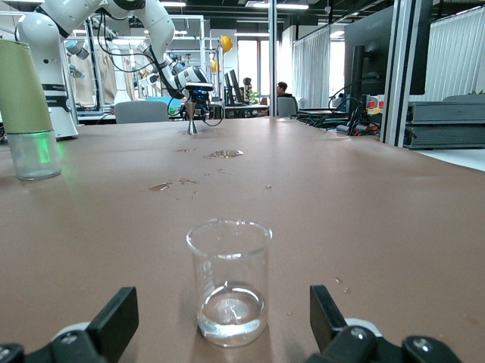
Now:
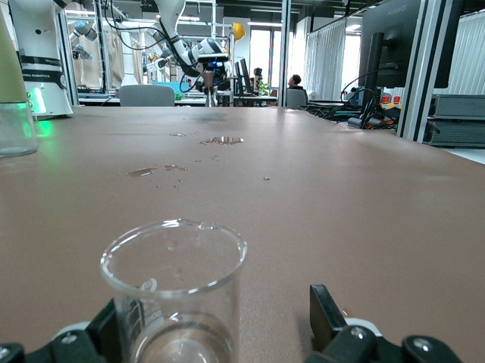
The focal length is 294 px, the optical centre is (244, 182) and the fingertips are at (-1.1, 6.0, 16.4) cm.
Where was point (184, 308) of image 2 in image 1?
[230, 275]
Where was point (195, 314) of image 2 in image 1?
[237, 283]
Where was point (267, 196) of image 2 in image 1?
[271, 201]
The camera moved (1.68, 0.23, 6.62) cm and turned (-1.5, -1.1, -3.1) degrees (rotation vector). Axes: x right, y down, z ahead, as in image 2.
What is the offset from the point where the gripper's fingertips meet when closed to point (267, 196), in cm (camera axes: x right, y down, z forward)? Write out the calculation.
Match in image 1: (271, 201)
Lens distortion: small
Corrected for the turn = (271, 201) rotated by (1.5, 1.1, 3.1) degrees = (276, 195)
Disparity in x = 276 - 267 = 9 px, too small to triangulate
Depth ~ 32.7 cm
Right of the camera = (x - centre x) * depth / focal length = (267 - 244) * 32.7 / 294 = 2.6 cm
Down from the camera = (y - centre y) * depth / focal length = (196 - 182) * 32.7 / 294 = 1.6 cm
From the fingertips = (right, down, depth) - fingertips = (2.6, 1.6, 32.7) - (-1.1, 6.0, 16.4) = (3.7, -4.4, 16.3) cm
Between the fingers? no
